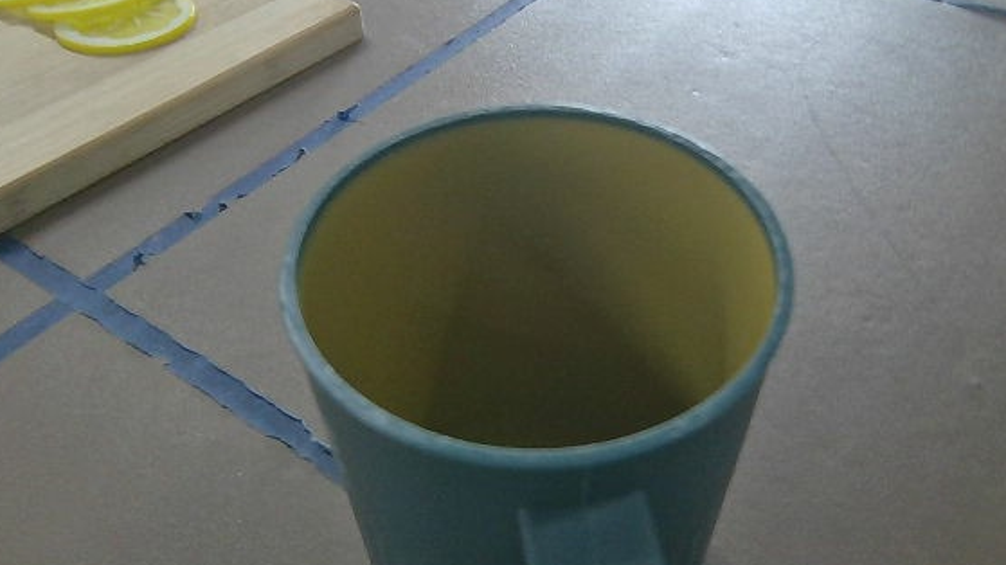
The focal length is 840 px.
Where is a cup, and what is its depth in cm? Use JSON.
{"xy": [560, 488], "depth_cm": 10.8}
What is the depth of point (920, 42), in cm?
41.1
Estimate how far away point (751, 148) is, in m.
0.339
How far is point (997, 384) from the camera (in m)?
0.250
